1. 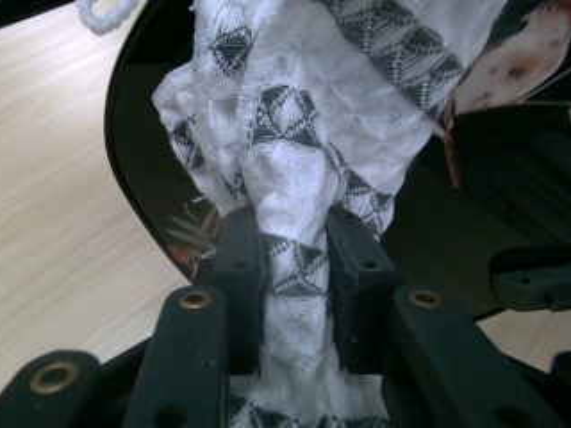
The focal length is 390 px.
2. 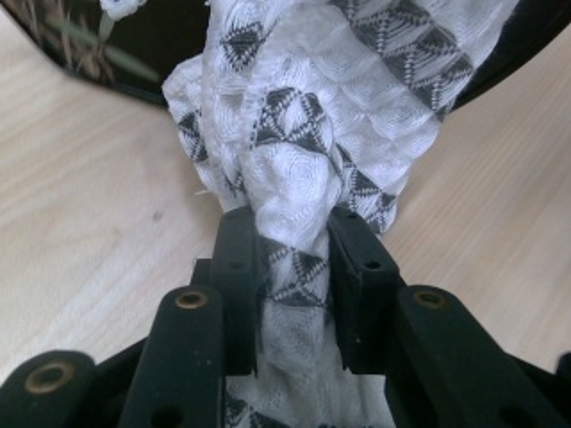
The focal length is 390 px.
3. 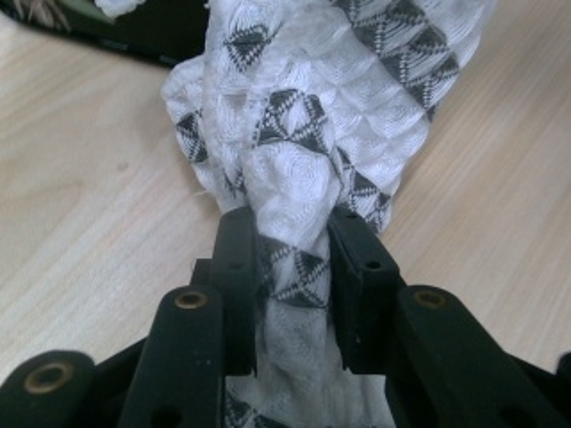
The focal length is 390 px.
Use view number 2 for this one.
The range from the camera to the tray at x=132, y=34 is 5 inches.
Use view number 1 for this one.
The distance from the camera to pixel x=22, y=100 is 11 inches.
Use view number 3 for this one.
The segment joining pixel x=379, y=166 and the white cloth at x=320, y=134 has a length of 1 inch.
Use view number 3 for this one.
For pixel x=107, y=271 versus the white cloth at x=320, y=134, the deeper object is pixel x=107, y=271.
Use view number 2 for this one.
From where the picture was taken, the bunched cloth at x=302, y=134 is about 3 inches away.
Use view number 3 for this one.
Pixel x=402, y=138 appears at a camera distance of 4 inches.
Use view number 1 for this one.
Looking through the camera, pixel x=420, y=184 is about 6 inches away.
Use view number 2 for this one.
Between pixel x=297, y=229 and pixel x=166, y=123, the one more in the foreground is pixel x=297, y=229.
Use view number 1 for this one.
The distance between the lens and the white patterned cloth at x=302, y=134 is 3 inches.
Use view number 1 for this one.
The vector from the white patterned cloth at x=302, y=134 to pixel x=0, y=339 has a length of 9 inches.
